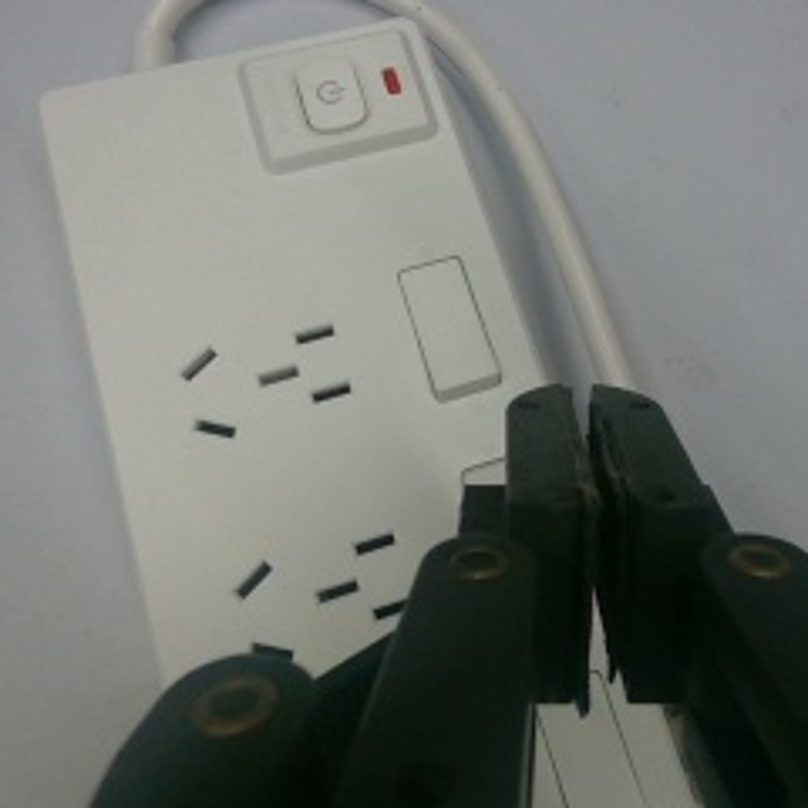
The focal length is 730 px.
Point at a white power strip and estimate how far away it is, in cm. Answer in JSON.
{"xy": [314, 351], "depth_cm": 14.6}
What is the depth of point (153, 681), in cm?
15.1
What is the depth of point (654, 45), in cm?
19.8
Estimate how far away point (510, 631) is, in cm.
6.2
